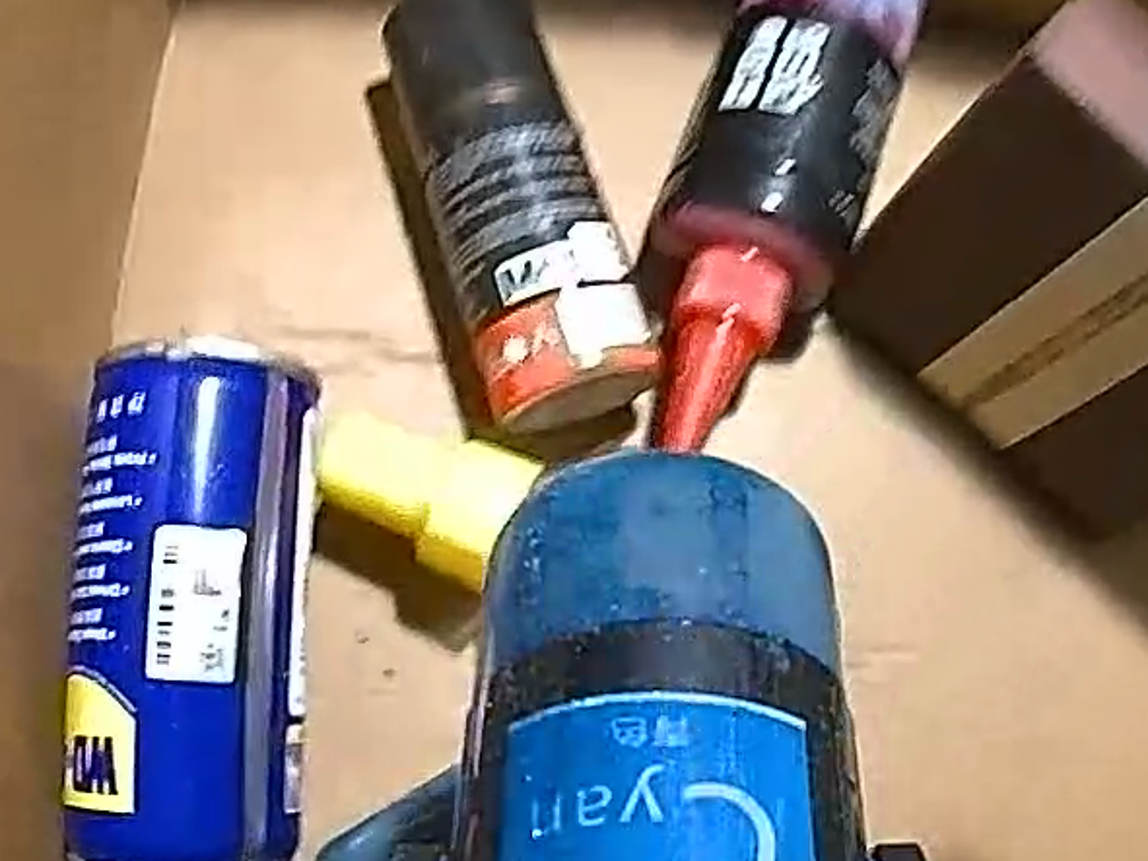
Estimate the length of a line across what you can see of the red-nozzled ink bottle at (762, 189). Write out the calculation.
Actual size ≈ 4.0 cm
Edge pixels: (676, 155), (861, 228)
Size in the image = √((861 - 676)² + (228 - 155)²) = 199 px
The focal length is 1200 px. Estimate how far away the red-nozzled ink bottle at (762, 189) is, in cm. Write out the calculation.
Distance from the camera = focal length · actual size / size in the image = 1200 · 4.0 / 199 = 24.1 cm
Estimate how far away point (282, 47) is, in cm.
25.0
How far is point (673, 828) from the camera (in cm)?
9.8
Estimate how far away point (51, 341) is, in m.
0.195
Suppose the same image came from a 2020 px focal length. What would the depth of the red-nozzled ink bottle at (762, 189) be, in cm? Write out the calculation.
Distance from the camera = focal length · actual size / size in the image = 2020 · 4.0 / 199 = 40.6 cm
